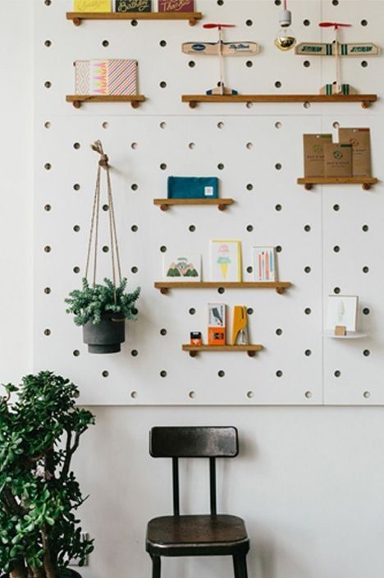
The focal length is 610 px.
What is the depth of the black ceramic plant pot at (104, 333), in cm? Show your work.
Opposite edges: (82, 333), (125, 333)
True size ≈ 14.9 cm
Size in pixels = 125 − 82 = 43 px
Distance from the camera = focal length × true size / size in pixels = 610 × 14.9 / 43 = 211.4 cm
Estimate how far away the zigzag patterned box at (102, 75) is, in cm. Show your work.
Opposite edges: (73, 77), (138, 77)
True size ≈ 24.4 cm
Size in pixels = 138 − 73 = 65 px
Distance from the camera = focal length × true size / size in pixels = 610 × 24.4 / 65 = 229.0 cm
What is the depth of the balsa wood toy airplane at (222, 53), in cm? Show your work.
Opposite edges: (181, 50), (260, 50)
True size ≈ 30.0 cm
Size in pixels = 260 − 181 = 79 px
Distance from the camera = focal length × true size / size in pixels = 610 × 30.0 / 79 = 231.6 cm
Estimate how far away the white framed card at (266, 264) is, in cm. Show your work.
Opposite edges: (264, 246), (264, 282)
True size ≈ 13.5 cm
Size in pixels = 282 − 246 = 36 px
Distance from the camera = focal length × true size / size in pixels = 610 × 13.5 / 36 = 228.8 cm
